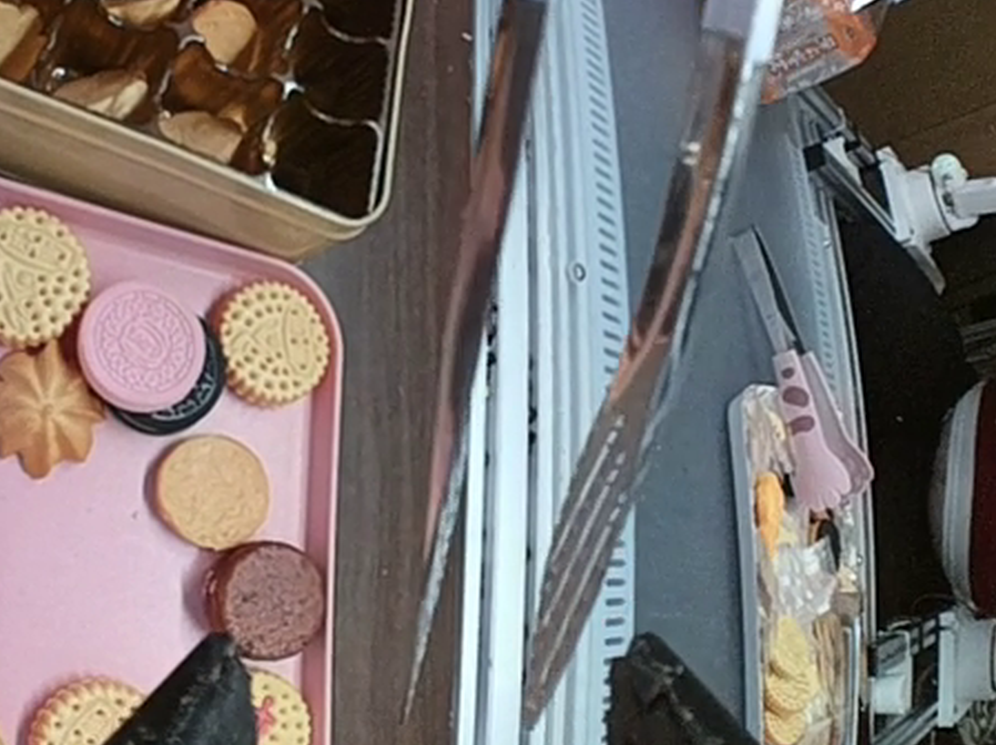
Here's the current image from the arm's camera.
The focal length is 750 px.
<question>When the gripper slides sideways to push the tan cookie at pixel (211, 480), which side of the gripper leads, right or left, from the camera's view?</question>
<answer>Left.</answer>
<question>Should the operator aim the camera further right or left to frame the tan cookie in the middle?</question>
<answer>Left.</answer>
